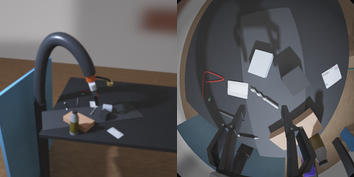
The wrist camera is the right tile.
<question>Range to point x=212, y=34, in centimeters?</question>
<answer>About 24.6 cm.</answer>
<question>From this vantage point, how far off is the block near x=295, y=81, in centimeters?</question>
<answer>About 16.6 cm.</answer>
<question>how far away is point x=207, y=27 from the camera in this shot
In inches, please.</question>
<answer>About 9.7 in.</answer>
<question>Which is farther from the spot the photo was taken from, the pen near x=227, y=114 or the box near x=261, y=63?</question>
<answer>The pen.</answer>
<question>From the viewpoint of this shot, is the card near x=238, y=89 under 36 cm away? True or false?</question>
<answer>True.</answer>
